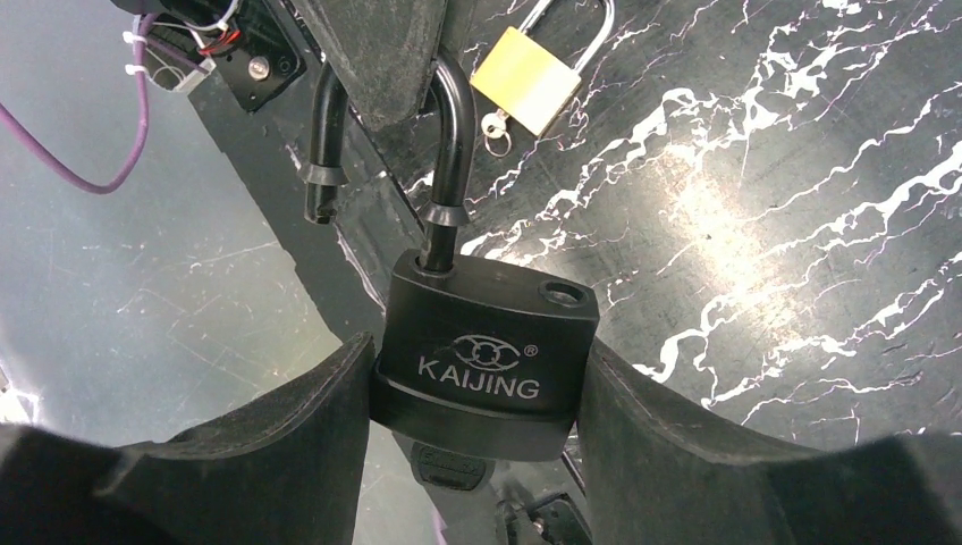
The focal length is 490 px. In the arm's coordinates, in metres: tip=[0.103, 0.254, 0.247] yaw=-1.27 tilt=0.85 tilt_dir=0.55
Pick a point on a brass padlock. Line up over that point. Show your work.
Brass padlock: pixel (522, 78)
Where the gripper would land: (455, 335)
Gap right in the image ≈ -0.019 m (as if seen from straight overhead; perspective puts the point's pixel right of the landing spot)
Gap up in the image ≈ 0.148 m
Image right, in the arm's axes = (cos(yaw), sin(yaw)) = (cos(-1.27), sin(-1.27)) = (0.296, -0.955)
Image up, in the arm's axes = (-sin(yaw), cos(yaw)) = (0.955, 0.296)
Move = gap right · image right + gap up · image up = -0.019 · (0.296, -0.955) + 0.148 · (0.955, 0.296) = (0.136, 0.062) m
Target = tip + move = (0.103, 0.254) + (0.136, 0.062) = (0.239, 0.316) m
Distance to move = √(0.136² + 0.062²) = 0.149 m
Lined up already (within 0.02 m)? 0.149 ≥ 0.02, so no
